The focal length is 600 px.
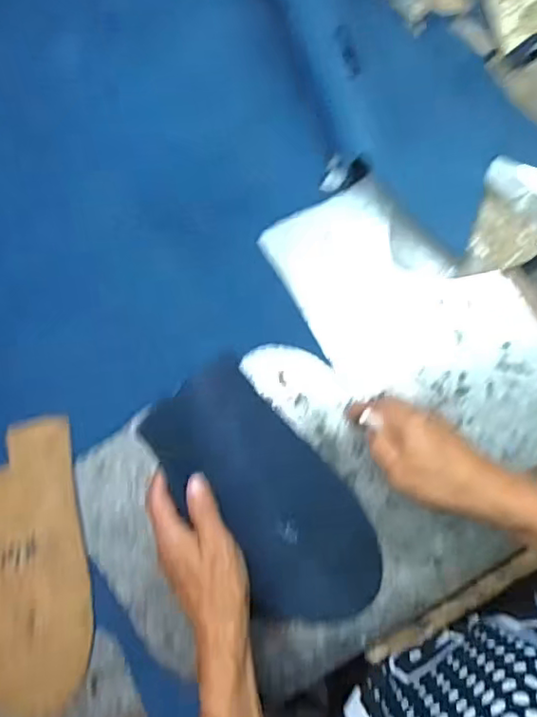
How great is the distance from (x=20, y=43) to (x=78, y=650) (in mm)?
630

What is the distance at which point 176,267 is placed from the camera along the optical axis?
68.1cm

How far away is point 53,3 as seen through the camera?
71.5 centimetres

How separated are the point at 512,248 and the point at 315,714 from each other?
0.483 metres

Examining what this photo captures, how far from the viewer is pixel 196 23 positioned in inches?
25.87

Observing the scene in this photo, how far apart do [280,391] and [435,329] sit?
6.39 inches

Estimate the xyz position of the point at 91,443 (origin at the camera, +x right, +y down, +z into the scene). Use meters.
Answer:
(-0.167, 0.085, 0.611)

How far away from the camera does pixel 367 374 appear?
57.0 centimetres

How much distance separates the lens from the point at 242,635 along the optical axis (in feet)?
1.489

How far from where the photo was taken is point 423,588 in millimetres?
512

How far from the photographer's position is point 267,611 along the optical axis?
524 millimetres

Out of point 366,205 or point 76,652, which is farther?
point 366,205

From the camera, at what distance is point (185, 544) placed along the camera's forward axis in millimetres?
479

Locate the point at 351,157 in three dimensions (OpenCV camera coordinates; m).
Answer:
(0.090, -0.203, 0.614)

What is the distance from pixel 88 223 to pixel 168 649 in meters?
0.449

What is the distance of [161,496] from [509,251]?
1.315 feet

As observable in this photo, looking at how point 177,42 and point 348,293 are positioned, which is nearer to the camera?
point 348,293

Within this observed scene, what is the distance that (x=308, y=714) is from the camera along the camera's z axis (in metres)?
0.535

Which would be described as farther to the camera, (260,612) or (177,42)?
(177,42)

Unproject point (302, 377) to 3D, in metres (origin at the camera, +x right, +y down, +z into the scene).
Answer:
(0.037, 0.021, 0.578)

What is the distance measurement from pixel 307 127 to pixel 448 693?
52.4 centimetres

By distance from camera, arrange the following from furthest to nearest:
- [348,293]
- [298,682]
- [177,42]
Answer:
[177,42] → [348,293] → [298,682]

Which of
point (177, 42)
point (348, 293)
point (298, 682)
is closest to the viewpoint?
point (298, 682)
